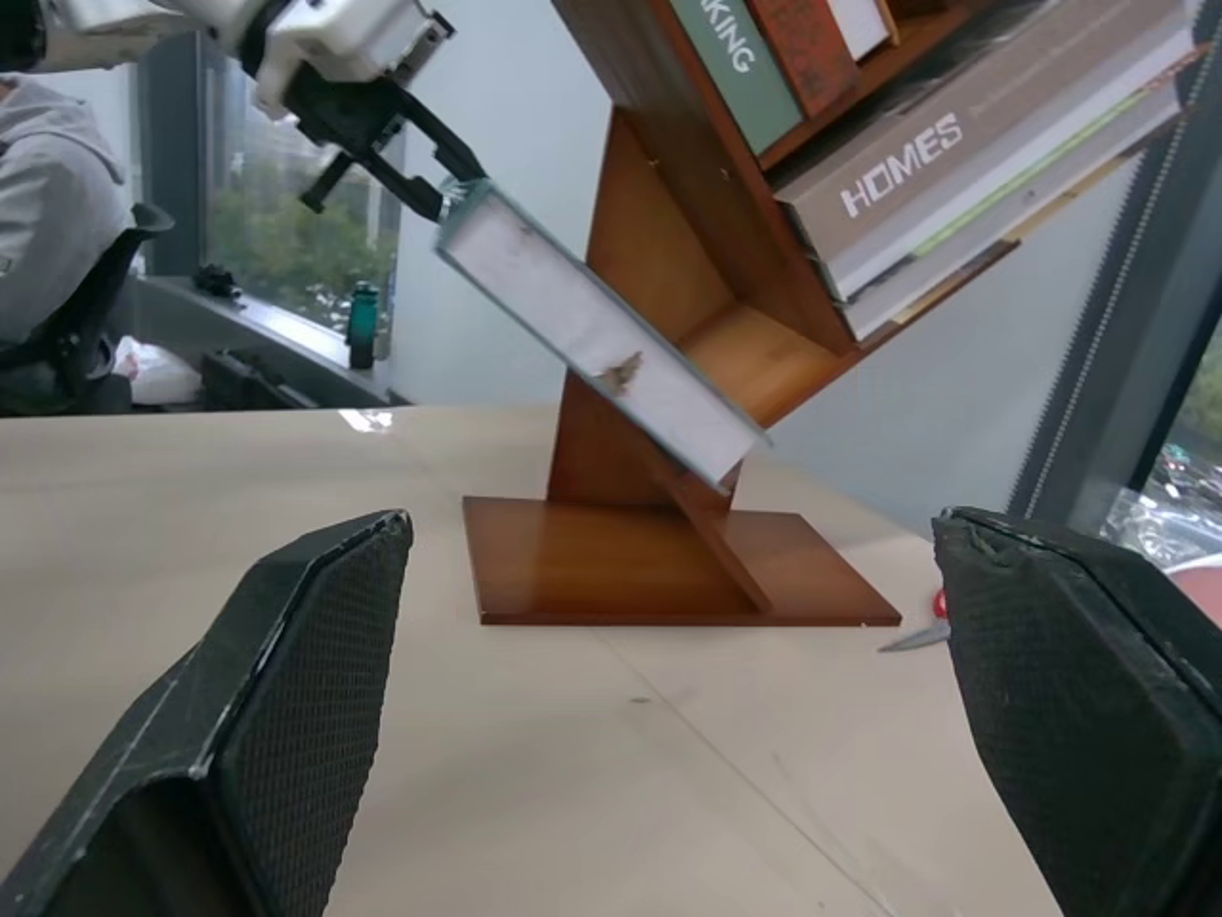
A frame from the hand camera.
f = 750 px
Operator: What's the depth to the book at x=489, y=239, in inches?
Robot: ~12.8 inches.
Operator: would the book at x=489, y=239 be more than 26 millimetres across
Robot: Yes.
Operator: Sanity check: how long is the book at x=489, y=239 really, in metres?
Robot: ~0.188 metres.
